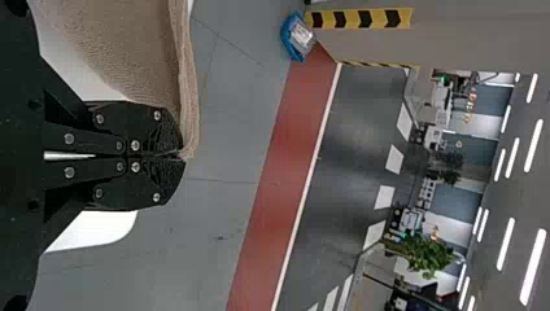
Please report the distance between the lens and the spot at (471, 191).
Roughly 1133 centimetres.
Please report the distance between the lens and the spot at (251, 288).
Roughly 251 centimetres.
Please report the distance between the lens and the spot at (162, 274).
Roughly 162 centimetres.
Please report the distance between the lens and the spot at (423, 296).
Roughly 537 centimetres.
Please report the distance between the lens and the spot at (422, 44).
Roughly 207 centimetres.
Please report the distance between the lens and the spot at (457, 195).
Roughly 1155 centimetres.
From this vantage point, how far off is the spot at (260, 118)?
Roughly 206 centimetres from the viewpoint.
